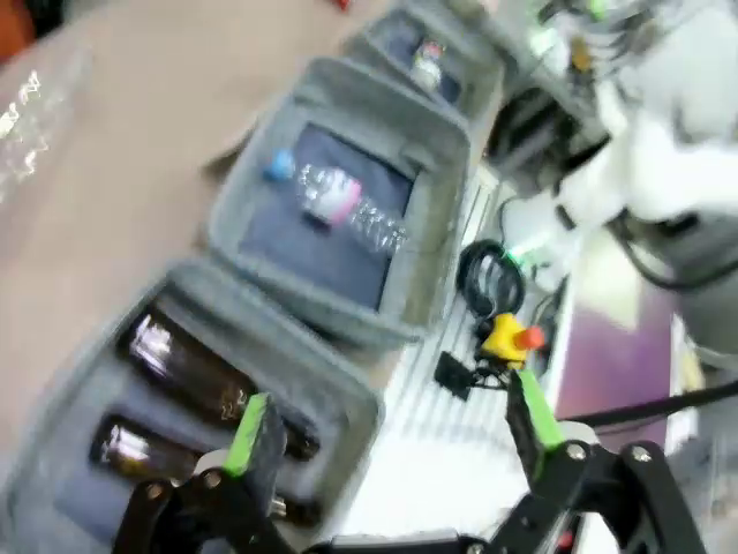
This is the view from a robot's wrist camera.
Input: How far is pixel (61, 381) from me, looking through this camera? (Unit: m) Return JSON.
Output: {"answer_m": 0.22}
Input: How far from pixel (61, 381) is pixel (329, 459)? (Unit: m) Return JSON.
Output: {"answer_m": 0.24}
Input: Give me the depth of pixel (384, 335). (Unit: m) Return JSON.
Output: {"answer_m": 0.37}
Input: So how far is pixel (705, 196) from pixel (210, 179)? (Unit: m) Return JSON.
Output: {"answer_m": 0.72}
Input: I need the actual distance from pixel (384, 335) to pixel (285, 22), not the on-screen one. (Unit: m) Return JSON.
Output: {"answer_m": 0.51}
Input: depth of pixel (705, 196)
(Unit: m) Return JSON.
Output: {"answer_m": 0.51}
